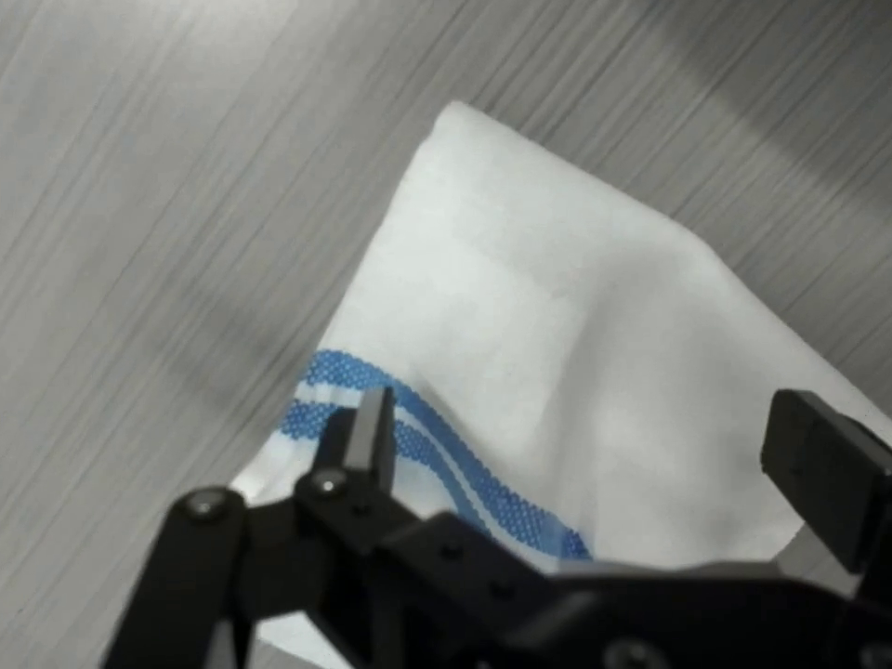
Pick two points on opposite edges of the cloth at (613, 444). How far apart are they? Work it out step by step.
Real size ≈ 14.5 cm
Edge pixels: (345, 296), (787, 541)
Size in pixels = √((787 - 345)² + (541 - 296)²) = 505 px
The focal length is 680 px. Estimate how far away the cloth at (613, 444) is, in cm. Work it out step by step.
Depth = focal length · real size / size in pixels = 680 · 14.5 / 505 = 19.5 cm
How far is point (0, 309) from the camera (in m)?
0.198
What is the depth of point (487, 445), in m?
0.187
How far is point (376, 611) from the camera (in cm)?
9.9
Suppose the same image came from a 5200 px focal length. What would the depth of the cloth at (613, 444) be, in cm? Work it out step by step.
Depth = focal length · real size / size in pixels = 5200 · 14.5 / 505 = 149.3 cm
